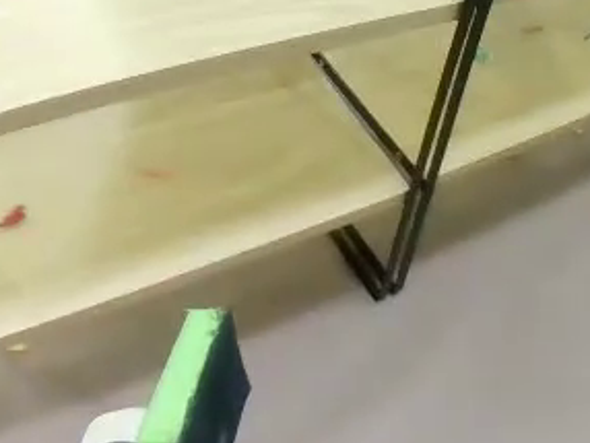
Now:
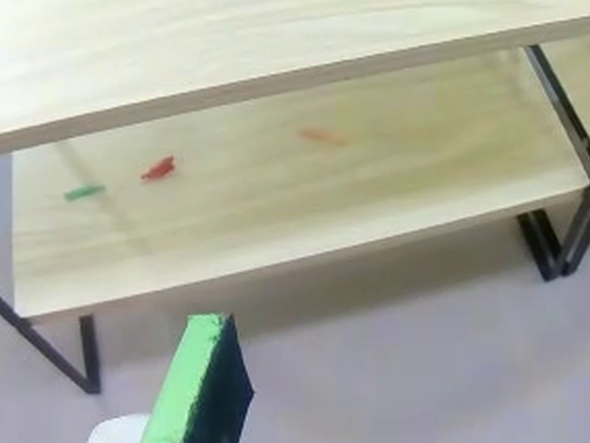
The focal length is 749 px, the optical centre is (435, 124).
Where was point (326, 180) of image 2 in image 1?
[172, 211]
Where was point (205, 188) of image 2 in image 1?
[60, 230]
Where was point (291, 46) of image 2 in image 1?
[160, 50]
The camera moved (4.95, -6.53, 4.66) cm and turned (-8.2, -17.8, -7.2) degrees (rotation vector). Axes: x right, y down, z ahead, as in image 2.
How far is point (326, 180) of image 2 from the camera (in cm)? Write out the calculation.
Same point in image 1: (172, 211)
Lens distortion: too large to triangulate
Estimated depth ≈ 49.8 cm
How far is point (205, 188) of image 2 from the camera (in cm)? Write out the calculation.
Same point in image 1: (60, 230)
Lens distortion: too large to triangulate
Estimated depth ≈ 48.8 cm
